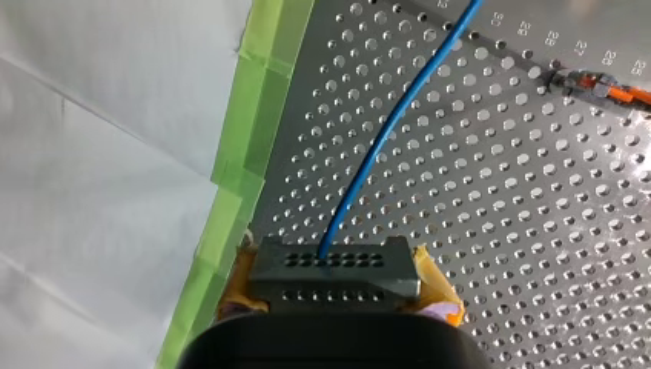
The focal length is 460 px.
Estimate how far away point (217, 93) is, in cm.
41.0
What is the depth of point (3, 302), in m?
0.609
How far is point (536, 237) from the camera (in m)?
0.364
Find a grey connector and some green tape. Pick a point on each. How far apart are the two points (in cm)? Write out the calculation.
Grey connector: pixel (335, 269), depth ≈ 11.6 cm
Green tape: pixel (254, 116), depth ≈ 40.5 cm
Offset across the image ≈ 11.1 cm
Depth offset = 40.5 − 11.6 = 28.9 cm
Total distance = √(offset across the image² + depth offset²) = √(11.1² + 28.9²) = 31.0 cm
